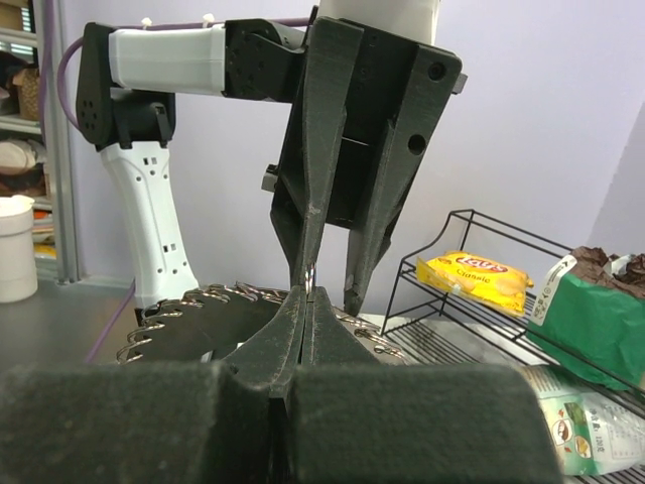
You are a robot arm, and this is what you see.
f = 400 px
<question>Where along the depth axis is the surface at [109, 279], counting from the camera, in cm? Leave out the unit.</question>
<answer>77.3</answer>
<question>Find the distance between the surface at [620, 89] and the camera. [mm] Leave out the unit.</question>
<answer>732</answer>
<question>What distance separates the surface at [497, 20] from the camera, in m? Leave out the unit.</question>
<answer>0.670</answer>
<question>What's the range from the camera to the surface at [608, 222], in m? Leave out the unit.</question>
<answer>0.800</answer>
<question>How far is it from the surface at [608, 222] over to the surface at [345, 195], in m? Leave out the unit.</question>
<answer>0.814</answer>
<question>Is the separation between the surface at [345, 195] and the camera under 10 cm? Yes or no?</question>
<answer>No.</answer>
